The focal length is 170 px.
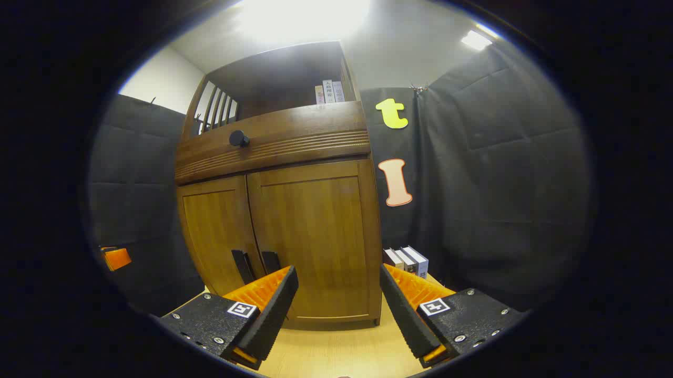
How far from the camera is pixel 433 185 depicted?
0.832 metres

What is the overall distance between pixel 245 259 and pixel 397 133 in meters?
1.070

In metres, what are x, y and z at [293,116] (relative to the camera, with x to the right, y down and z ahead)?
(-0.101, -0.196, 0.334)

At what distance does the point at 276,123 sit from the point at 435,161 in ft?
2.753

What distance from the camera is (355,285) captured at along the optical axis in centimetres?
34.1

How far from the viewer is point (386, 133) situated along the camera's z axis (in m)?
0.969

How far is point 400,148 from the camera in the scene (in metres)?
0.968

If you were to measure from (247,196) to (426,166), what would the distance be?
0.941 meters

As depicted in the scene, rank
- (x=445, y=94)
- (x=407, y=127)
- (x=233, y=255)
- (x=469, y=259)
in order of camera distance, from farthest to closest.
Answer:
(x=407, y=127), (x=445, y=94), (x=469, y=259), (x=233, y=255)

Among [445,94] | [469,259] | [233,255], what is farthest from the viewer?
[445,94]

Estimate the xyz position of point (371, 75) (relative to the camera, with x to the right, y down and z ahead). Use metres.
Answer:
(0.258, -1.007, 0.954)

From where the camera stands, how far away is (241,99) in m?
0.668

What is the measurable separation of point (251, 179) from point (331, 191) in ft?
0.601

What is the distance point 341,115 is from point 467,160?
2.138ft

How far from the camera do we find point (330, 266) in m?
0.341

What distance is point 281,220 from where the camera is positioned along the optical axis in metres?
0.340

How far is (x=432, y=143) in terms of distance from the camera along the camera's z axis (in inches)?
32.06

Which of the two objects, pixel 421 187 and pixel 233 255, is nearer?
pixel 233 255

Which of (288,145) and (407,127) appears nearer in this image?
(288,145)

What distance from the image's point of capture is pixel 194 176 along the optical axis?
13.22 inches

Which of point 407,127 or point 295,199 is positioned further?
point 407,127

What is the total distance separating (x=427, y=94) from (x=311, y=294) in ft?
4.213

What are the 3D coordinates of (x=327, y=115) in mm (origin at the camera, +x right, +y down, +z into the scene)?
(-22, -194, 331)
